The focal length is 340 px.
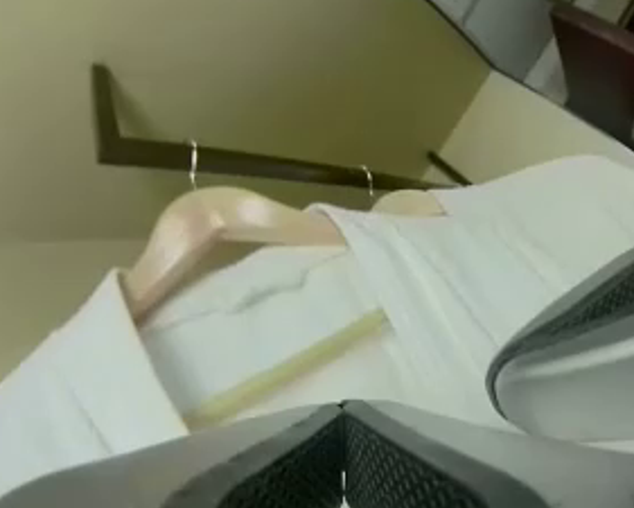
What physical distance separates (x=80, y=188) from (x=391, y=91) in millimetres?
585

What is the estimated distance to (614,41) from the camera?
47.6 cm

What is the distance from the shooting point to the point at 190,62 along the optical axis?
1.345 ft

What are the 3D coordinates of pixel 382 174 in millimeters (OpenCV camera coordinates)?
(93, -113, 470)

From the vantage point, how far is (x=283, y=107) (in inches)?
21.22

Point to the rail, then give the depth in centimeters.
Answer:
[256, 161], 34.2 centimeters

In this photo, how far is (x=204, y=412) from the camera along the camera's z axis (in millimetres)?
151

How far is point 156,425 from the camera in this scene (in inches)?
5.02

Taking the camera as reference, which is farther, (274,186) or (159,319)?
(274,186)

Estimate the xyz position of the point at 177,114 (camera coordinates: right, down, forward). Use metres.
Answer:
(-0.204, -0.200, 0.455)

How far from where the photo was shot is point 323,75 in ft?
1.75

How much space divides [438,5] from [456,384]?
0.66m

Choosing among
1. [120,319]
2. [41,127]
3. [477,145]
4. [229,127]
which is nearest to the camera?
[120,319]

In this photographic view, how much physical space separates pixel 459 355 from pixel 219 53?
465 millimetres

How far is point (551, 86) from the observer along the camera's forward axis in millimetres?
967

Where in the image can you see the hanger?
[197, 233]

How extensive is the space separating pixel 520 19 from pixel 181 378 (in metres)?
1.25

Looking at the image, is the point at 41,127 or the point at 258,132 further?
the point at 258,132

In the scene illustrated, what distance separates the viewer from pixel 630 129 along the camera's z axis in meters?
0.71
